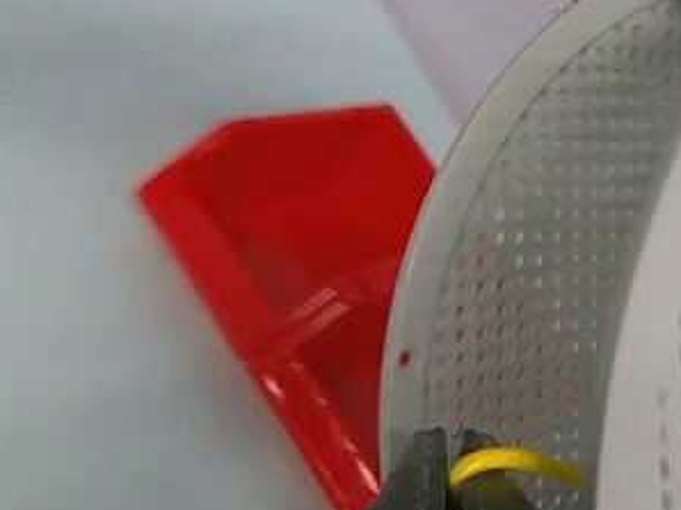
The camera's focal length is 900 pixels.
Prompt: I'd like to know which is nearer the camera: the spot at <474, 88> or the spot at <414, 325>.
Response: the spot at <414, 325>

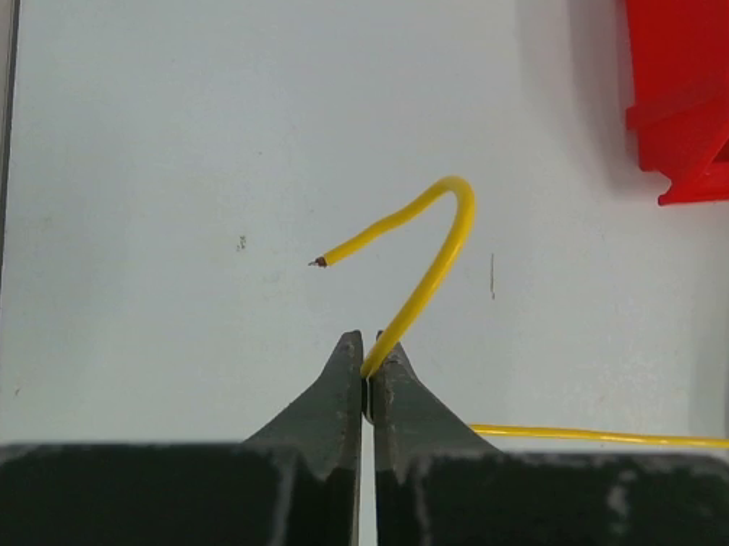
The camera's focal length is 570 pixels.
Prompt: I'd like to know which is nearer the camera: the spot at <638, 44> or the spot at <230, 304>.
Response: the spot at <230, 304>

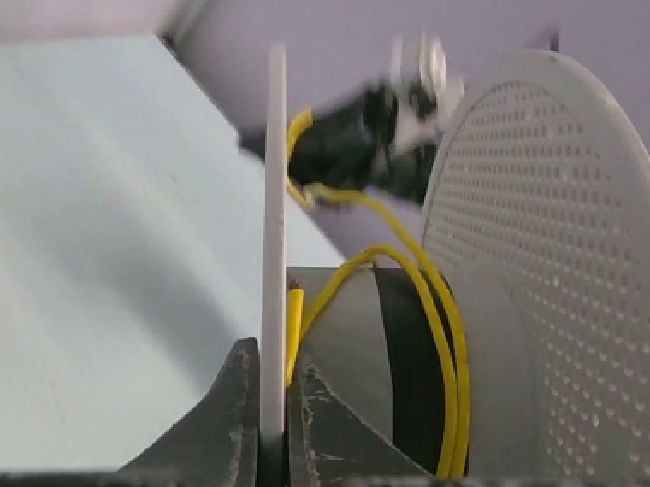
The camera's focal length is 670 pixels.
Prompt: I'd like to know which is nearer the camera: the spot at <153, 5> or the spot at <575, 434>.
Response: the spot at <575, 434>

